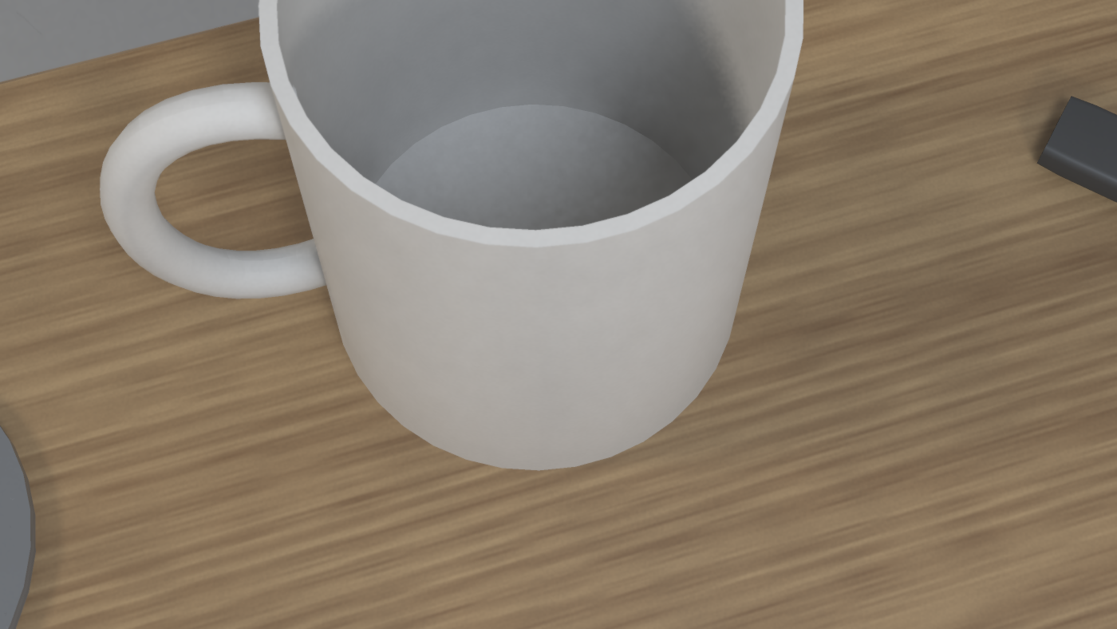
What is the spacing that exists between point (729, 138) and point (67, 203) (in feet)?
0.50

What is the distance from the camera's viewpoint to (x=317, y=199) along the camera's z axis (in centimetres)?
29.9

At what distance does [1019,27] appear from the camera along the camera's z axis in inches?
16.49

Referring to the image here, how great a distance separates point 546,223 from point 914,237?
0.08 meters

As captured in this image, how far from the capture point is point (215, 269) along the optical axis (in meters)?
0.35

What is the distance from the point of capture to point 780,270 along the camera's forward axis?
0.39 m

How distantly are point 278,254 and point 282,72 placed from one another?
0.267ft

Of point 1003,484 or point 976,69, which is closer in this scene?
point 1003,484

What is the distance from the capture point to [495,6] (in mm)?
366

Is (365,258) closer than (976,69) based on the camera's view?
Yes

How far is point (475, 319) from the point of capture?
0.30 meters

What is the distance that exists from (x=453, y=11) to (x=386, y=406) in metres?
0.09

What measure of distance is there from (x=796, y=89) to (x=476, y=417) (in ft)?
0.40

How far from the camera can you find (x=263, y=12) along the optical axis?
0.29 m

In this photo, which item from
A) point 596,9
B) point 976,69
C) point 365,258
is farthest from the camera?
point 976,69

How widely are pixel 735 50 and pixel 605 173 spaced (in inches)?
2.70

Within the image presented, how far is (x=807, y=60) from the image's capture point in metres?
0.41

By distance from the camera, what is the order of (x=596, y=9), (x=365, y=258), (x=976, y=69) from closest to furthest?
(x=365, y=258)
(x=596, y=9)
(x=976, y=69)

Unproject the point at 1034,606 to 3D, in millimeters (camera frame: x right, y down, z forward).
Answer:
(99, 60, 363)

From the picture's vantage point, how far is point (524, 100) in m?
0.40

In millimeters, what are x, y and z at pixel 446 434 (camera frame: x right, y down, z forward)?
(-23, 25, 365)

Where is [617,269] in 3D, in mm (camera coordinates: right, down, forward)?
(10, -7, 286)
